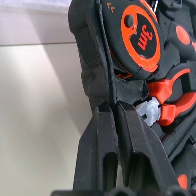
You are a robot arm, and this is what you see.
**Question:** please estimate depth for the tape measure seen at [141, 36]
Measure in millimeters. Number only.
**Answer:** 115

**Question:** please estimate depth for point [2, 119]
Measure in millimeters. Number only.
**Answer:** 119

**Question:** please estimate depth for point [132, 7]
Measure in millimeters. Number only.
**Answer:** 112

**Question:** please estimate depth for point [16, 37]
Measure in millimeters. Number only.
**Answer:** 154

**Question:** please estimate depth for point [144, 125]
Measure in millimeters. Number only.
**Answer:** 71

